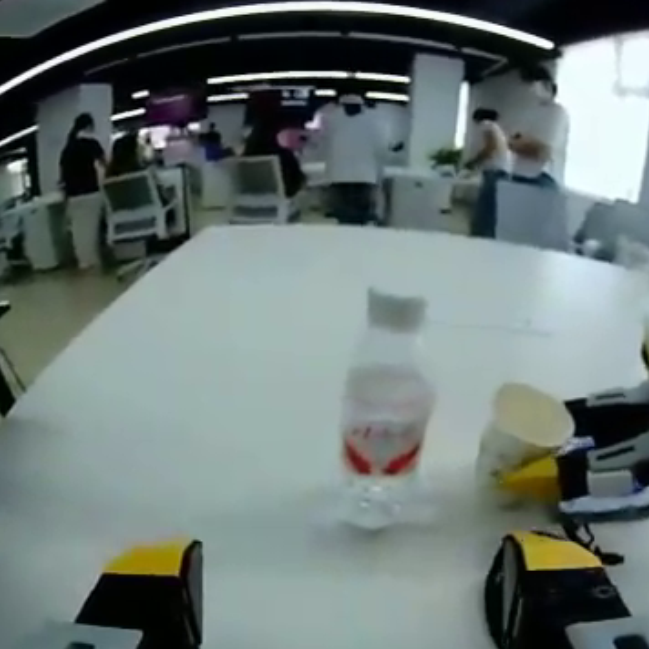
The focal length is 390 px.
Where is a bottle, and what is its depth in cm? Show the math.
Pixel: (389, 394)
Edge pixels: (343, 406), (430, 412)
Size in pixels = sqrt((430 - 343)^2 + (412 - 406)^2) = 87 px
True size ≈ 5.0 cm
Distance from the camera = focal length * true size / size in pixels = 390 * 5.0 / 87 = 22.4 cm
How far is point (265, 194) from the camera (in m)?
2.43
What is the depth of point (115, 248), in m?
2.54
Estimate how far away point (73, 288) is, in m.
2.58
